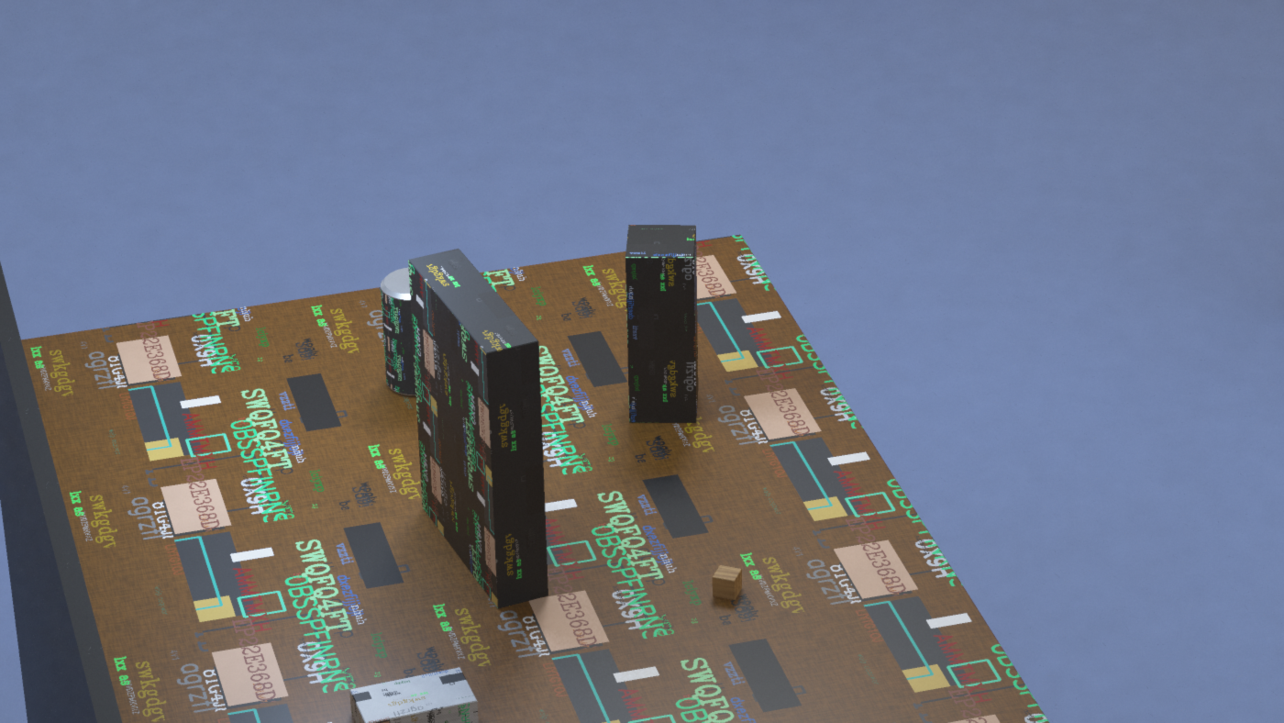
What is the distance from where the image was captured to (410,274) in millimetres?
3603

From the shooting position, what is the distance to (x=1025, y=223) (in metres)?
5.729

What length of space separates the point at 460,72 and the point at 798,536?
104.74 inches

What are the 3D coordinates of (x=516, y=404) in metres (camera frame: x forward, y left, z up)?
(3.480, 0.115, -0.039)

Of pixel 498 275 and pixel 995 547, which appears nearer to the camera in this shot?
pixel 498 275

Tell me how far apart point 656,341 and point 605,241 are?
1.889m

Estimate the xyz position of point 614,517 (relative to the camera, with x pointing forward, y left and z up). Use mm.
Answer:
(3716, 27, -154)

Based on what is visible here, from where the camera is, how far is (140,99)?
6.159m

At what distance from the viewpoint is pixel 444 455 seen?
142.94 inches

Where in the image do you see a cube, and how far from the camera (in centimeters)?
(726, 583), 357.9 centimeters

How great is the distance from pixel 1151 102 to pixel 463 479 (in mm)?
2730

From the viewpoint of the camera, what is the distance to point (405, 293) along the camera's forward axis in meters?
3.868

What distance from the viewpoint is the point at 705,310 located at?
13.365 feet

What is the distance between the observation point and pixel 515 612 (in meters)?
3.575

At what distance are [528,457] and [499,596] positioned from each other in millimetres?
149

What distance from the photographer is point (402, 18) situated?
21.031 feet

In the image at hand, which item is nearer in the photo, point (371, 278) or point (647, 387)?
point (647, 387)

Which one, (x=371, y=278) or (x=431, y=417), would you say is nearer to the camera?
(x=431, y=417)
